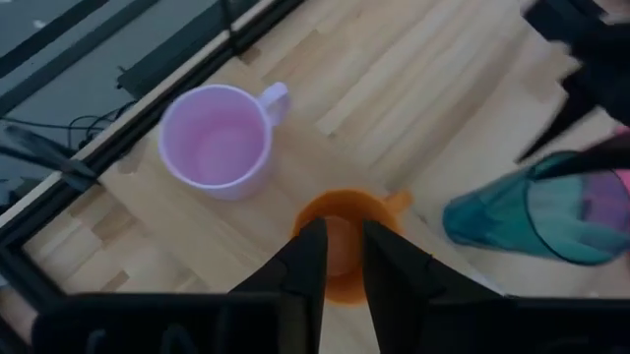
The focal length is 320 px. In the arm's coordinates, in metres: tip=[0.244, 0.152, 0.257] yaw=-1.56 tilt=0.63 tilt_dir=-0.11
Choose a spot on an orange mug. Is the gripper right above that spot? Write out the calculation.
Orange mug: pixel (346, 206)
Going straight down, the gripper lands at: (306, 260)
Offset right in the picture: about 0.029 m
Offset up in the picture: about 0.043 m
Picture right, in the arm's axes = (cos(yaw), sin(yaw)) = (cos(-1.56), sin(-1.56)) = (0.011, -1.000)
Picture up, in the arm's axes = (-sin(yaw), cos(yaw)) = (1.000, 0.011)
Move = offset right * picture right + offset up * picture up = 0.029 * (0.011, -1.000) + 0.043 * (1.000, 0.011) = (0.043, -0.029) m
New position = tip + move = (0.244, 0.152) + (0.043, -0.029) = (0.287, 0.123) m
Length of the move = sqrt(0.043^2 + (-0.029)^2) = 0.052 m
Lined up (within 0.02 m)? 0.052 >= 0.02, so no
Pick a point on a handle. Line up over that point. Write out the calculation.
Handle: pixel (274, 99)
Going straight down, the gripper lands at: (306, 260)
Offset right in the picture: about -0.037 m
Offset up in the picture: about 0.129 m
Picture right, in the arm's axes = (cos(yaw), sin(yaw)) = (cos(-1.56), sin(-1.56)) = (0.011, -1.000)
Picture up, in the arm's axes = (-sin(yaw), cos(yaw)) = (1.000, 0.011)
Move = offset right * picture right + offset up * picture up = -0.037 * (0.011, -1.000) + 0.129 * (1.000, 0.011) = (0.129, 0.038) m
New position = tip + move = (0.244, 0.152) + (0.129, 0.038) = (0.373, 0.190) m
Length of the move = sqrt(0.129^2 + 0.038^2) = 0.134 m
Lined up before moving (within 0.02 m)? 0.134 >= 0.02, so no
